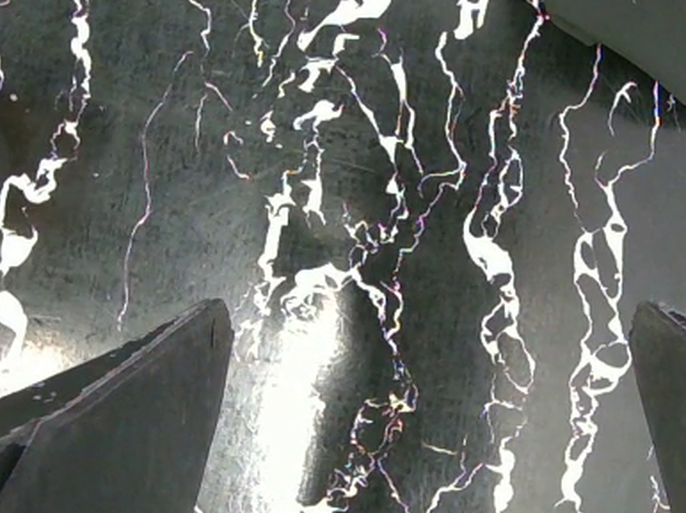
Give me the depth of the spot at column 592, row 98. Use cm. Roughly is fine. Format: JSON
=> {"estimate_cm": 32}
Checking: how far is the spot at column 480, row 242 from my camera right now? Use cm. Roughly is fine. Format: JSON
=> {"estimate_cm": 33}
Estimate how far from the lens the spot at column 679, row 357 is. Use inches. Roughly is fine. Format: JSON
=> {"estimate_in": 4}
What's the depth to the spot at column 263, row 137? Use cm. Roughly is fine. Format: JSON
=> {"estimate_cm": 33}
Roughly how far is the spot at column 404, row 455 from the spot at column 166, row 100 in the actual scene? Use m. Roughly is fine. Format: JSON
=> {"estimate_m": 0.20}
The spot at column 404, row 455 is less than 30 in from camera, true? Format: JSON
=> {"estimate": true}
